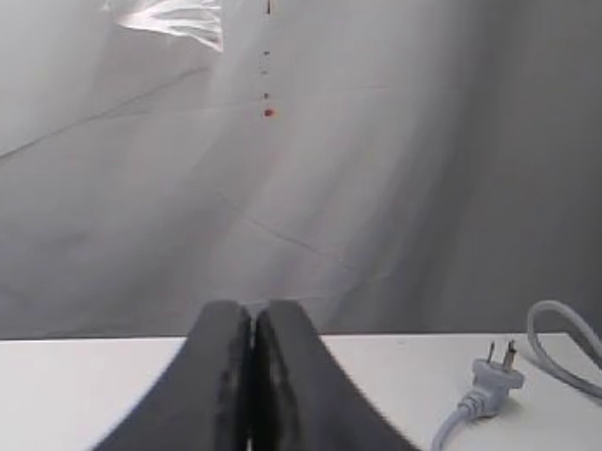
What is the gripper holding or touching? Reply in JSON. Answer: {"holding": null, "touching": null}
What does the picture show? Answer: A dark gripper points over a white table with a light grey power plug and cord on the right, in front of a grey sheet-like backdrop.
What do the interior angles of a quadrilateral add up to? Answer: 360 degrees
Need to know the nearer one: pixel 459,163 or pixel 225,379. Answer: pixel 225,379
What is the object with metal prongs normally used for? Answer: Connecting a device to mains power
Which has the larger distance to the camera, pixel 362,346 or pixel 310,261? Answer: pixel 310,261
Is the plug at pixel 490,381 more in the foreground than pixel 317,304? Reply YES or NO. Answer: YES
